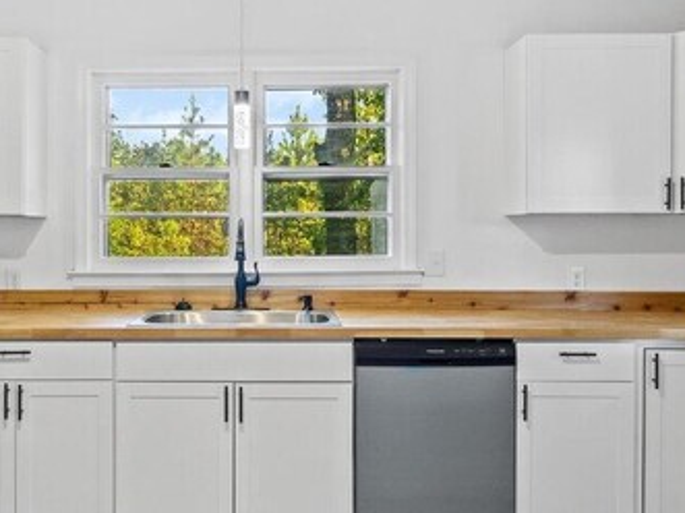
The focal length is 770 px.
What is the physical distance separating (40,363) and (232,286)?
975mm

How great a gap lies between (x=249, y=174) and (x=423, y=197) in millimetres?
811

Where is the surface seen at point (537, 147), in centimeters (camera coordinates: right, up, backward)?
(81, 46, -332)

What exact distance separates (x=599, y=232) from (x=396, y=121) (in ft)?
3.46

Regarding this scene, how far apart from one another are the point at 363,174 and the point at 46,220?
4.87ft

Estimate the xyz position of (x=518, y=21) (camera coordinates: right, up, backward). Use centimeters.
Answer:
(80, 108, -361)

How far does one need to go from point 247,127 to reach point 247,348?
88 cm

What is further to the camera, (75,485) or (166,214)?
(166,214)

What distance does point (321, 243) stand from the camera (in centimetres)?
365

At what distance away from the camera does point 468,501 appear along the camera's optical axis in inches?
117

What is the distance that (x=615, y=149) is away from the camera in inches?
131

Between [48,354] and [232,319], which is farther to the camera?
[232,319]

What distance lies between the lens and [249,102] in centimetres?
327

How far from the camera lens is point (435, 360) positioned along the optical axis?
2.94m

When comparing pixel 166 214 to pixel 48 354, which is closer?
pixel 48 354

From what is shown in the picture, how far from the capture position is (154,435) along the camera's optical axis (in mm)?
2869

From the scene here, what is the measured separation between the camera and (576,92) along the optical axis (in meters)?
3.31

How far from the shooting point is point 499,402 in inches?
117

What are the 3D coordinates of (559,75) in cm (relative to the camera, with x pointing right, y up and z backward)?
(90, 76, -331)

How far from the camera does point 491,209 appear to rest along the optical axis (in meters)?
3.62

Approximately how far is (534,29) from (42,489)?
2873 mm
